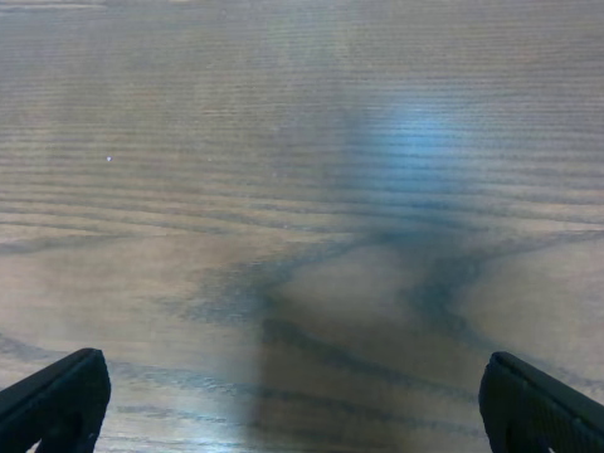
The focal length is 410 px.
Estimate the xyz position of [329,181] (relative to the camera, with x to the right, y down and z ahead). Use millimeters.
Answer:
(14, -24, 222)

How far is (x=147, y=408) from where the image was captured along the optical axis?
187 millimetres

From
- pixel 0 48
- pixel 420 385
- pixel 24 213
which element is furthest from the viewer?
pixel 0 48

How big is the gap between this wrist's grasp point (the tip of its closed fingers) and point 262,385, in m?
0.10

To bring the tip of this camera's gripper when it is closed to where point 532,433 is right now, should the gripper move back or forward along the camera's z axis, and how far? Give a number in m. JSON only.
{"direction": "back", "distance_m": 0.017}

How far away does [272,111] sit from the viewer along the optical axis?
0.800 ft

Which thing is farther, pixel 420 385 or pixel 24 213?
pixel 24 213

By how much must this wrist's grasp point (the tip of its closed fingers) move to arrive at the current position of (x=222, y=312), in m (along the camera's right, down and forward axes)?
(-0.036, 0.009, 0.106)

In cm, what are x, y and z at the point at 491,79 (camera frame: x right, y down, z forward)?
(10.9, -8.5, 23.8)

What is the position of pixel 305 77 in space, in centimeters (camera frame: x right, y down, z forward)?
(0.2, -9.2, 25.1)

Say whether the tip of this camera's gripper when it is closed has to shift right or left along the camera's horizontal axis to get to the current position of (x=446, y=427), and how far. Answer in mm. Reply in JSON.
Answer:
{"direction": "right", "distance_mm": 65}

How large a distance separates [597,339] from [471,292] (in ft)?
0.18

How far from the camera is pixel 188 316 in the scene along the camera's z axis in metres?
0.20

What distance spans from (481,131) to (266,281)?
142mm

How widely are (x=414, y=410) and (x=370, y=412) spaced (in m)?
0.02

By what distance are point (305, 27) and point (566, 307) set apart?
220mm

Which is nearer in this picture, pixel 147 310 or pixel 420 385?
pixel 420 385

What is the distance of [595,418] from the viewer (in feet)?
0.21

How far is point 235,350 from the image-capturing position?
19.3 centimetres

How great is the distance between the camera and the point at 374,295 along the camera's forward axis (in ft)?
0.65

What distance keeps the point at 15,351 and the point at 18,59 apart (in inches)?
8.15

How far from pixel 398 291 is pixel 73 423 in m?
0.15

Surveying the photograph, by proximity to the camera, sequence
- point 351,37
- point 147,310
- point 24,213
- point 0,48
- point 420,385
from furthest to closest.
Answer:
point 0,48
point 351,37
point 24,213
point 147,310
point 420,385

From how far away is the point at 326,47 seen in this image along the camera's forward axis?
0.849ft

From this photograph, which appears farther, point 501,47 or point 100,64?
point 100,64

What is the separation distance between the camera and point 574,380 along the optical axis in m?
0.18

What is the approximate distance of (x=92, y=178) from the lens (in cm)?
23.7
